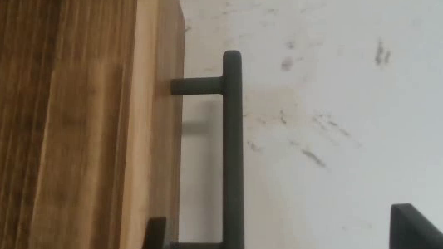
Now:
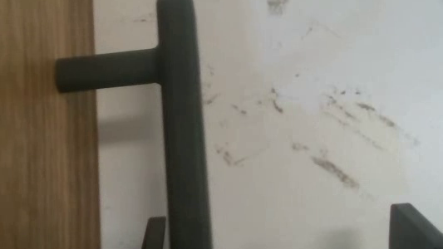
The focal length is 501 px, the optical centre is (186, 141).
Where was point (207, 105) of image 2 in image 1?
[244, 117]
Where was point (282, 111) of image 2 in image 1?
[285, 123]
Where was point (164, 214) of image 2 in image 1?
[214, 175]
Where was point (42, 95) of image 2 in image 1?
[167, 93]
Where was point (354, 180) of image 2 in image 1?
[324, 163]
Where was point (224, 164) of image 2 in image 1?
[251, 150]
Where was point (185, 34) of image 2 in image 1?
[237, 71]
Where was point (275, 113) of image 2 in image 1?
[282, 124]
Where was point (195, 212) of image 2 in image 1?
[236, 152]
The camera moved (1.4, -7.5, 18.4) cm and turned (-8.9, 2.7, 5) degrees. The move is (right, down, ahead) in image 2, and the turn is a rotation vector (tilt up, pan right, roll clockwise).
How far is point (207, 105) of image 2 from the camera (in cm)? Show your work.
Same point in image 1: (244, 117)
Lens distortion: small
Without the rotation = (244, 117) rotated by (8.9, -2.7, -5) degrees = (215, 34)
Disparity in y = 34 − 105 = -71 px
Pixels from centre = 34 − 141 = -107 px
Depth = (focal length × move down − pixels from centre × move ahead) ÷ disparity = (501 × (-7.5) − (-107) × 18.4) ÷ (-71) = (-3757.5 − (-1968.8)) ÷ (-71) = -1788.7 ÷ (-71) = 25.2 cm
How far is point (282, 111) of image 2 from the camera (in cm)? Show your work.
Same point in image 1: (285, 123)
Lens distortion: small
Without the rotation = (285, 123) rotated by (8.9, -2.7, -5) degrees = (257, 37)
Disparity in y = 37 − 111 = -74 px
Pixels from centre = 37 − 141 = -104 px
Depth = (focal length × move down − pixels from centre × move ahead) ÷ disparity = (501 × (-7.5) − (-104) × 18.4) ÷ (-74) = (-3757.5 − (-1913.6)) ÷ (-74) = -1843.9 ÷ (-74) = 24.9 cm
